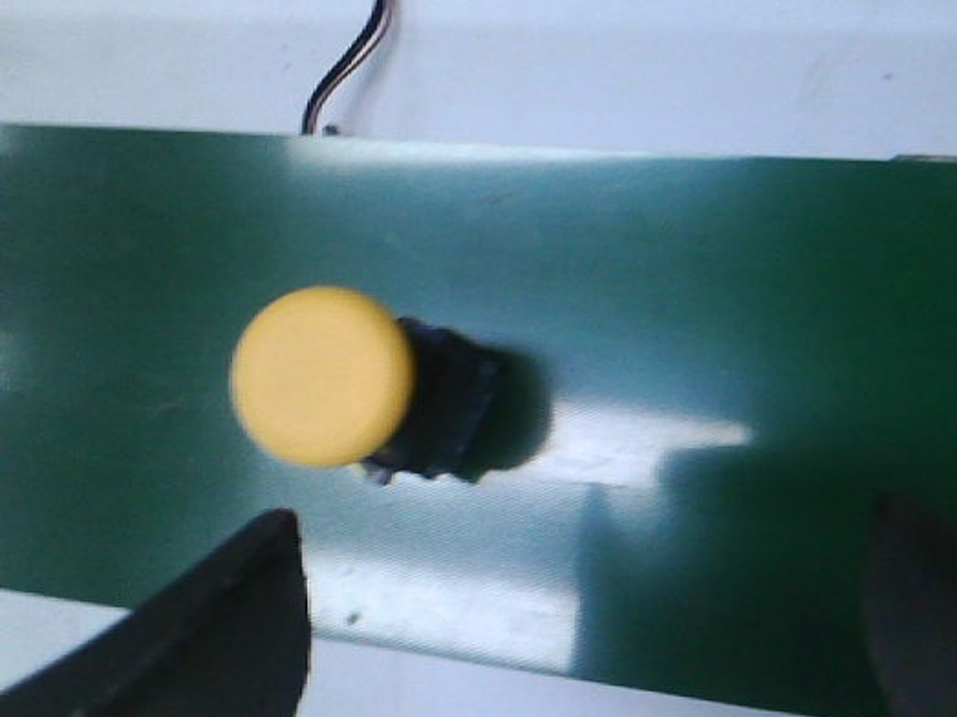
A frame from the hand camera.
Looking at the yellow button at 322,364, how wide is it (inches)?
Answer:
1.4 in
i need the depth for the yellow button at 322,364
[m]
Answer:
0.177 m
